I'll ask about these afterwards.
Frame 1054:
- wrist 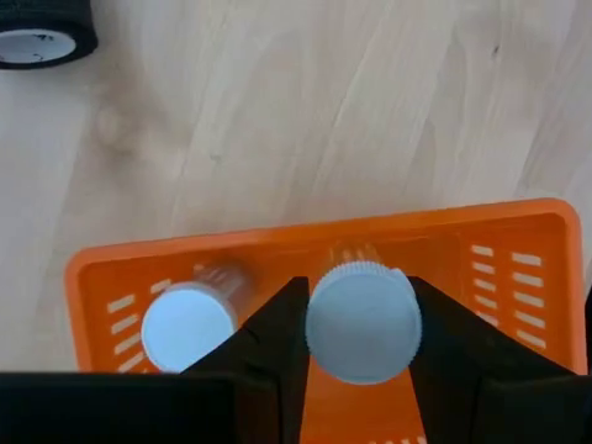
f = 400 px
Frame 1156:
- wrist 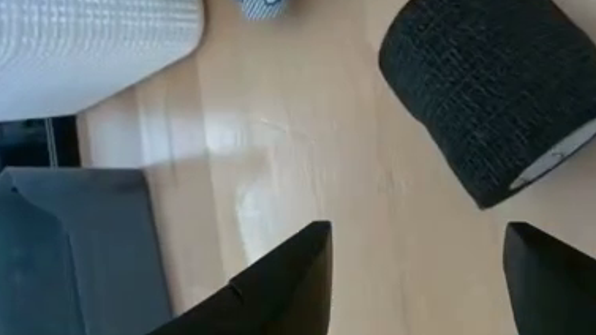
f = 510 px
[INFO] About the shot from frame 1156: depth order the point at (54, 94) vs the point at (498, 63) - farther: The point at (54, 94).
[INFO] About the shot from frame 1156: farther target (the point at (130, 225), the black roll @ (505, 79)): The point at (130, 225).
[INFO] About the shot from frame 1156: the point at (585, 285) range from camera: 7.1 centimetres.
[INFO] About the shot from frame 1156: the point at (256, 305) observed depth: 7.0 centimetres.
